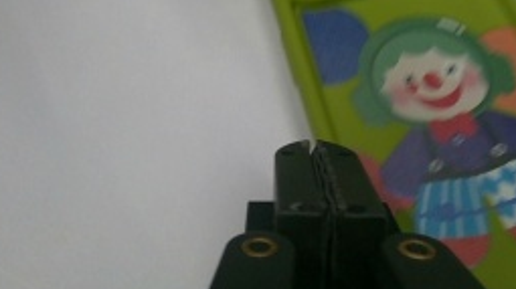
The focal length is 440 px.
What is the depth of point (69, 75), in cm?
15.9
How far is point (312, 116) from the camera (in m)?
0.13
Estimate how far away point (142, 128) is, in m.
0.15
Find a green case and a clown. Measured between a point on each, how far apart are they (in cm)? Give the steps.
Green case: pixel (438, 89), depth: about 13.0 cm
Clown: pixel (472, 156), depth: about 12.2 cm
Gap in the image plane: about 2.1 cm
Depth gap = 13.0 - 12.2 = 0.8 cm
Straight-line distance = sqrt(gap in the image plane^2 + depth gap^2) = sqrt(2.1^2 + 0.8^2) = 2.2 cm
